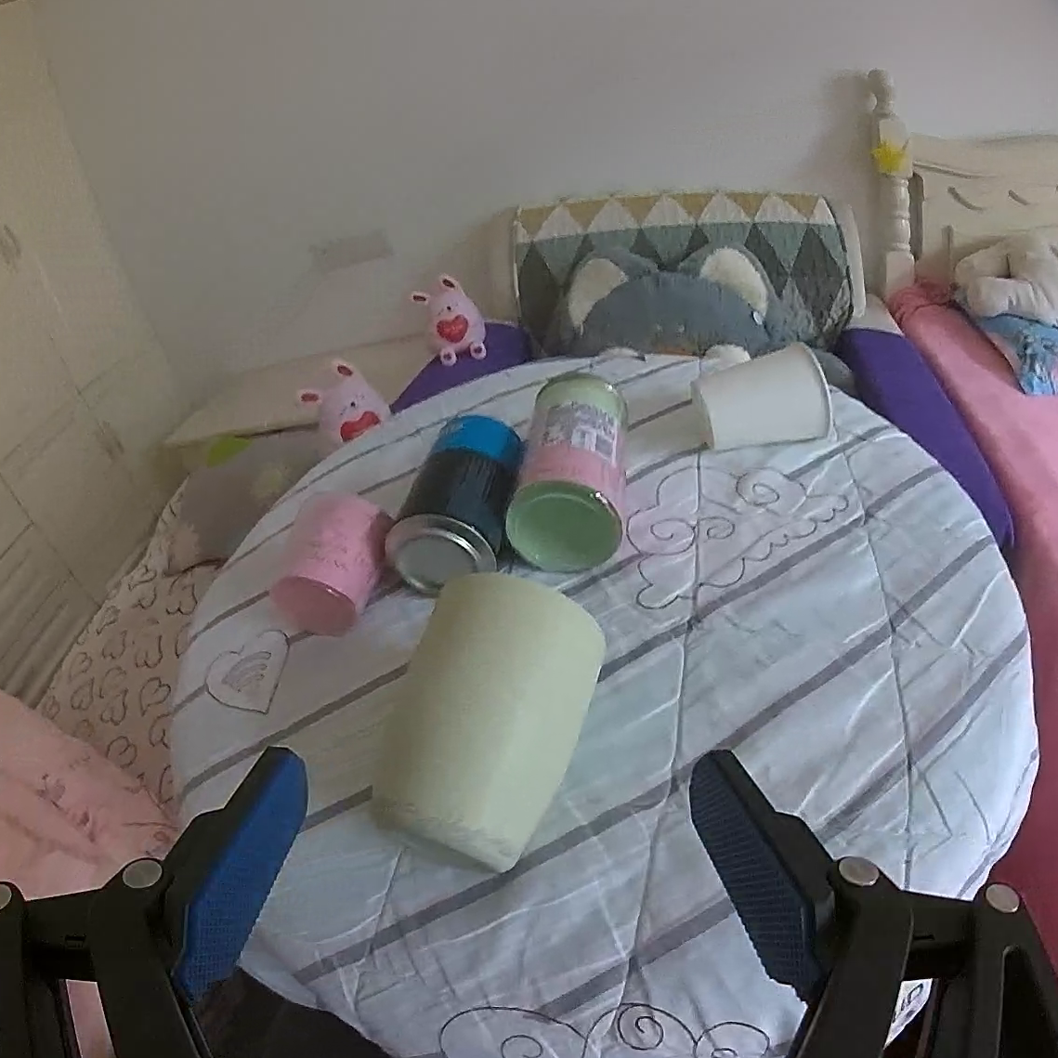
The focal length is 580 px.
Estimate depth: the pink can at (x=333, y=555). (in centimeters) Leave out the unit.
31.5
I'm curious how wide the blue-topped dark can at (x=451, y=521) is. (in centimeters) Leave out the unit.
5.9
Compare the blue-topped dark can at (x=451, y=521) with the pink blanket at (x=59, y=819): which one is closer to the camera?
blue-topped dark can
